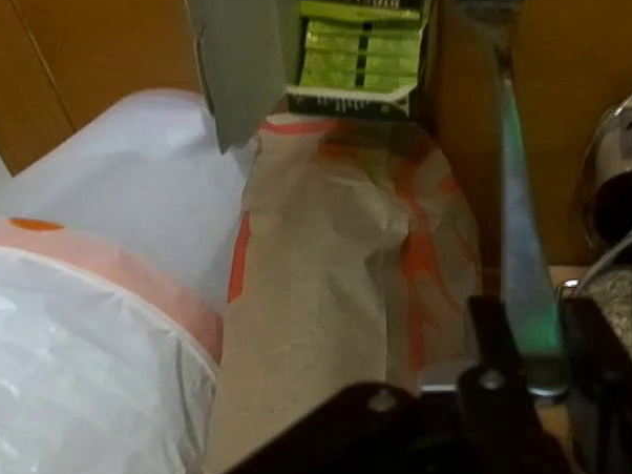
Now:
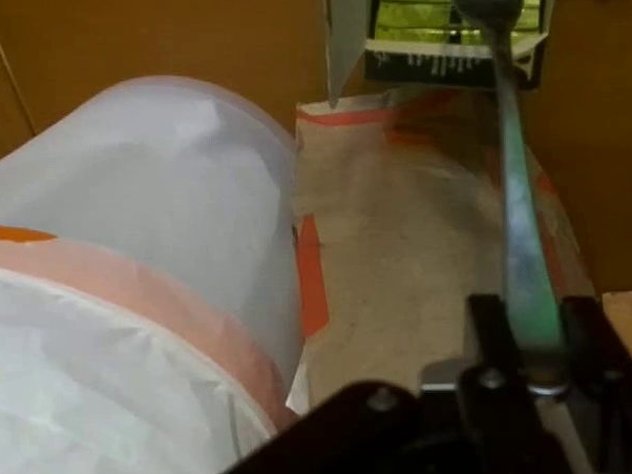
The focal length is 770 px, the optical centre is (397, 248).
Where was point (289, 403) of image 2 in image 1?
[225, 347]
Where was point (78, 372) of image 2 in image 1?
[68, 322]
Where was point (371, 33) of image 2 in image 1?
[295, 77]
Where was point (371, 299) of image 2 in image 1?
[267, 279]
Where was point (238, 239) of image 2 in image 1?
[203, 225]
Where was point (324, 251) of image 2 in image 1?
[250, 241]
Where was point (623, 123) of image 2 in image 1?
[523, 134]
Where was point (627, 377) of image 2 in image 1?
on the gripper
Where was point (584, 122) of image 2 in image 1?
[492, 132]
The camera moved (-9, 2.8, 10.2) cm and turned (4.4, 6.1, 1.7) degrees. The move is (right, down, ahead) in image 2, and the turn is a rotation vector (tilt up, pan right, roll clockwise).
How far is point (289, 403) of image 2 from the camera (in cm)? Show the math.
In image 1: (225, 347)
Lens distortion: small
With the camera's turn undone = (225, 347) rotated by (-4.4, -6.1, -1.7) degrees = (138, 418)
Parallax in x = 138 - 289 = -151 px
Pixels from centre = 138 - 397 = -259 px
Depth = (focal length * move right - pixels from centre * move ahead) / parallax = (770 * (-9) - (-259) * 10.2) / (-151) = (-6930 - (-2641.8)) / (-151) = -4288.2 / (-151) = 28.4 cm
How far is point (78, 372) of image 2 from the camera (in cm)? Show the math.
In image 1: (68, 322)
Lens distortion: small
With the camera's turn undone = (68, 322) rotated by (-4.4, -6.1, -1.7) degrees = (-35, 400)
Parallax in x = -35 - 78 = -113 px
Pixels from centre = -35 - 397 = -432 px
Depth = (focal length * move right - pixels from centre * move ahead) / parallax = (770 * (-9) - (-432) * 10.2) / (-113) = (-6930 - (-4406.4)) / (-113) = -2523.6 / (-113) = 22.3 cm
